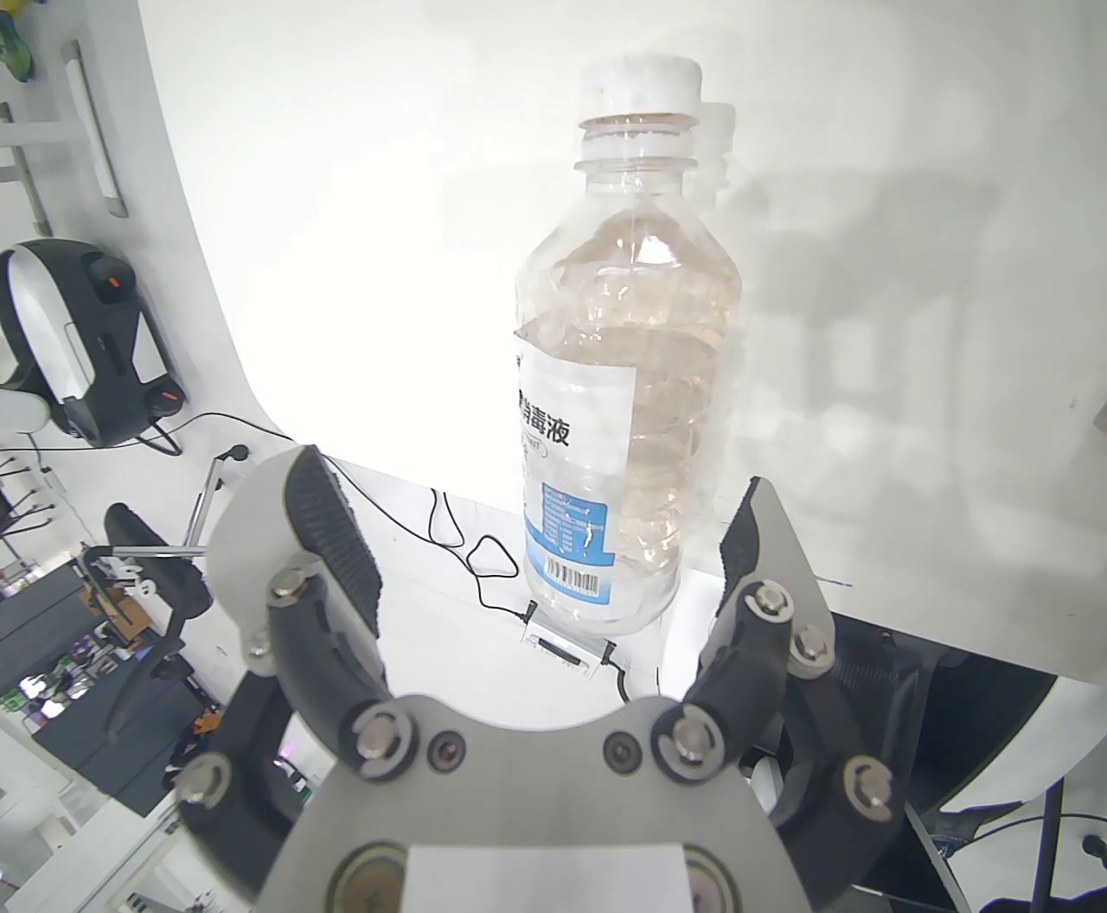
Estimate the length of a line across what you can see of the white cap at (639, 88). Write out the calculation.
Real span ≈ 1.1 cm
Edges: (638, 54), (641, 113)
Span in the image = √((641 - 638)² + (113 - 54)²) = 59 px
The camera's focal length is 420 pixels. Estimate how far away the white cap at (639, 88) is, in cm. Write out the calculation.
Distance = focal length · real span / span in the image = 420 · 1.1 / 59 = 7.8 cm
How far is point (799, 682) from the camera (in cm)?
7.7
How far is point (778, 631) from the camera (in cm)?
7.8
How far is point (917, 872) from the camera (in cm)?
47.1
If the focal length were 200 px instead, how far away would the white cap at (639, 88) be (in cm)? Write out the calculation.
Distance = focal length · real span / span in the image = 200 · 1.1 / 59 = 3.7 cm
